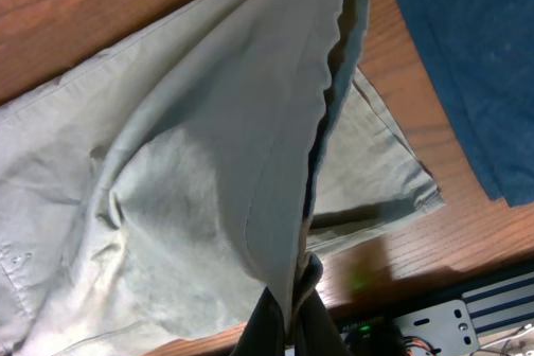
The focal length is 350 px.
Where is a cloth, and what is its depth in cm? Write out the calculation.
Pixel: (131, 175)
Edges: (116, 45), (223, 329)
Size in pixels = sqrt((223 - 116)^2 + (329 - 45)^2) = 303 px
Actual size: about 29.9 cm
Distance = focal length * actual size / size in pixels = 350 * 29.9 / 303 = 34.5 cm
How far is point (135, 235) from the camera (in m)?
0.35
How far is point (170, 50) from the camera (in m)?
0.30
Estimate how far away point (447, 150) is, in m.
0.31
